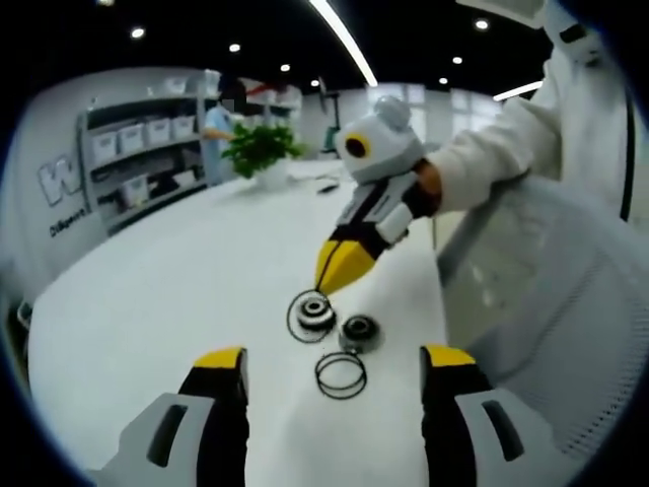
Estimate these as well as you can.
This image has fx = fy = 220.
What's the camera's distance to point [461, 403]? No need to be exact. Reply in plain English. Approximately 5 cm.
Do you think point [207, 346] or point [240, 386] is closer to the camera? Reply in plain English. Point [240, 386], by the look of it.
Depth reading at point [295, 320]? No need to be exact. Reply in plain English. Looks like 23 cm.
